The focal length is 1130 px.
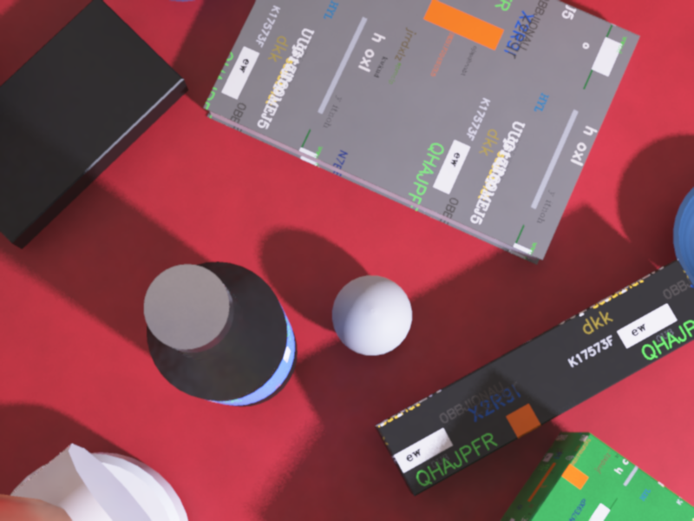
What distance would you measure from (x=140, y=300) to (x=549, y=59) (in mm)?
265

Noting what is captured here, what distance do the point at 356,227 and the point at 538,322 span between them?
11.4 centimetres

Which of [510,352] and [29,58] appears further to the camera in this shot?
[29,58]

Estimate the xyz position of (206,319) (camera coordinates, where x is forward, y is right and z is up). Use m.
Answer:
(0.395, -0.049, -0.021)

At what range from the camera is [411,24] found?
63.3cm

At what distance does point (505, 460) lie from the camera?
61.6 centimetres

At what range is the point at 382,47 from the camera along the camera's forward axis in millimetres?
631

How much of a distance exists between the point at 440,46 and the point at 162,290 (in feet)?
0.961

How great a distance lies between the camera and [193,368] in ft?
1.490

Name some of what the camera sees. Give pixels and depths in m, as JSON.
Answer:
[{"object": "box", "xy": [540, 379], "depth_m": 0.585}, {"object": "bottle", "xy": [219, 333], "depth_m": 0.396}]

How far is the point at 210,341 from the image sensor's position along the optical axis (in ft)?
1.292

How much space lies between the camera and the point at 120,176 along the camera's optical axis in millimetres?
638

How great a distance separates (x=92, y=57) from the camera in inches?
24.64

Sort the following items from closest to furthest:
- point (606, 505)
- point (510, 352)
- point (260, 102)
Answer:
point (606, 505) → point (510, 352) → point (260, 102)

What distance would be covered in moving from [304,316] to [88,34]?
19.8 centimetres

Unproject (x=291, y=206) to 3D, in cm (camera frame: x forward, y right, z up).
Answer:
(63.6, -3.2, 3.1)

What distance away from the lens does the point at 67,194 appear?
620 millimetres
